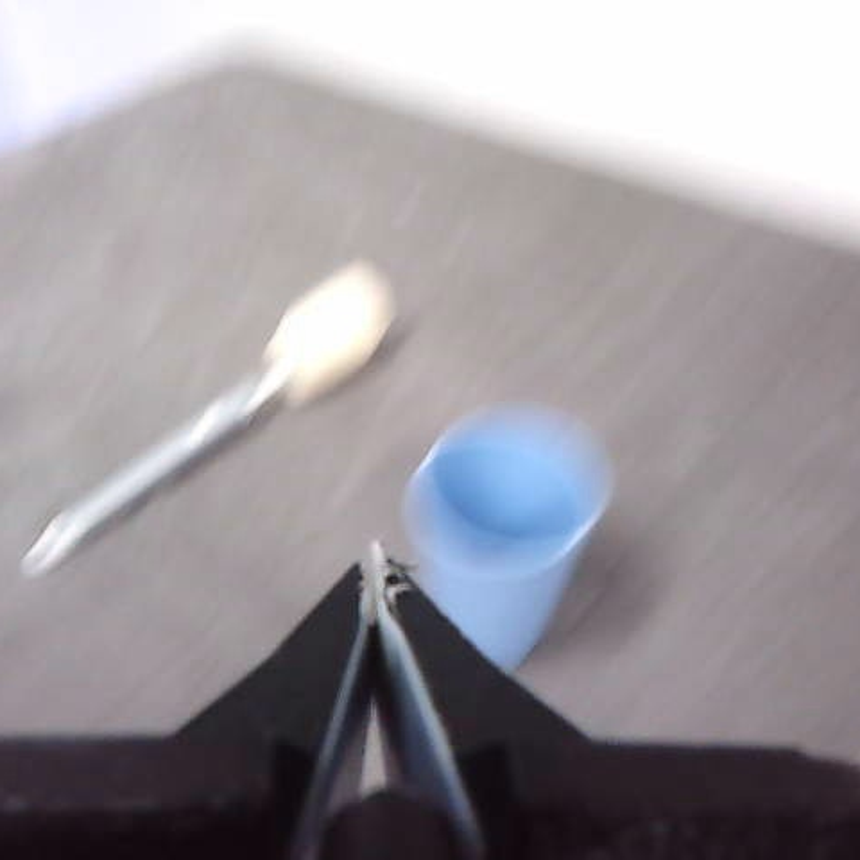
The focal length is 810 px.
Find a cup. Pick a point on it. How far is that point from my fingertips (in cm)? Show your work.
Where the fingertips would meet: at (375, 583), depth ≈ 13.4 cm
Cup: at (507, 497), depth ≈ 40.9 cm
Ahead = object depth - fingertip depth = 40.9 - 13.4 = 27.5 cm
Right of the fingertips ≈ 6.7 cm
Down from the fingertips ≈ 1.0 cm
Distance = sqrt(ahead^2 + right^2 + down^2) = sqrt(27.5^2 + 6.7^2 + 1.0^2) = 28.3 cm
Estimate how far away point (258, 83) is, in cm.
97.3
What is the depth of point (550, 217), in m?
0.74
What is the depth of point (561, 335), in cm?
62.3
